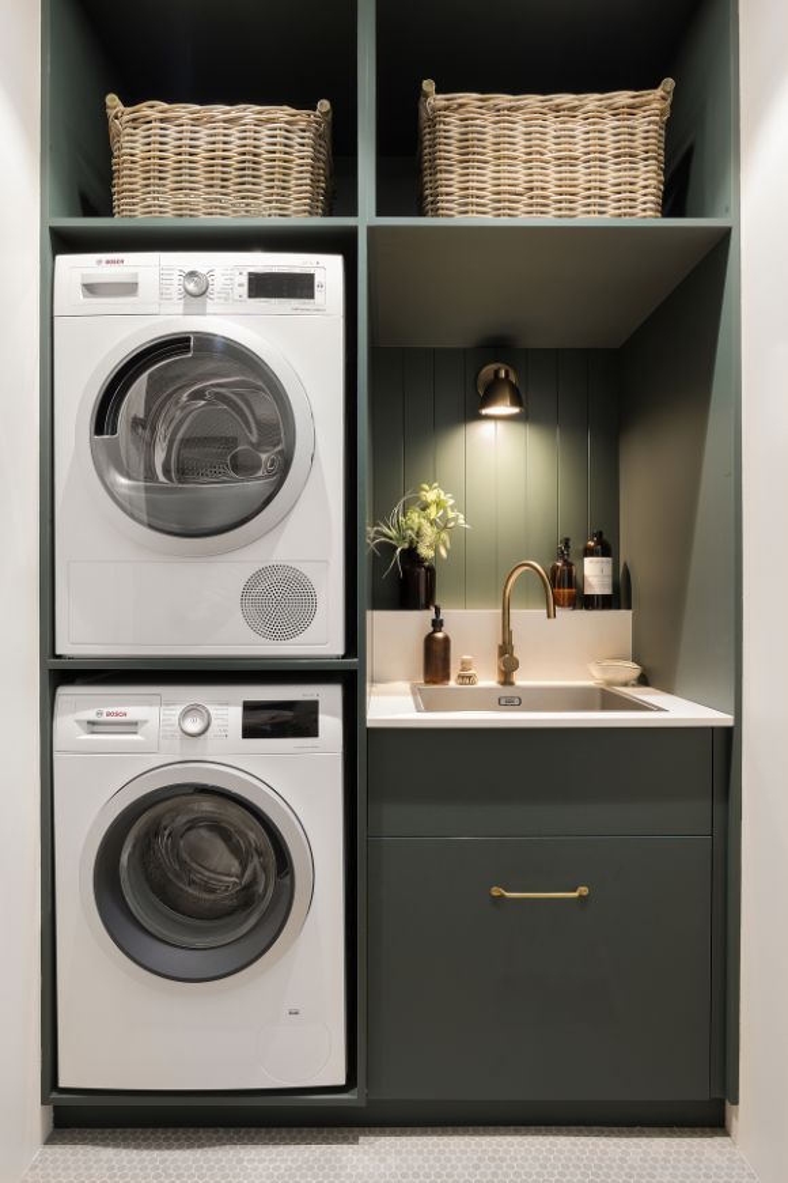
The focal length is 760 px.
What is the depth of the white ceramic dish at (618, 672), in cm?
222.3
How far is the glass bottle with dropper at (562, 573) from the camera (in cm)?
240.0
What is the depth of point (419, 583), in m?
2.377
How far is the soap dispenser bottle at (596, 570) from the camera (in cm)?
237.9
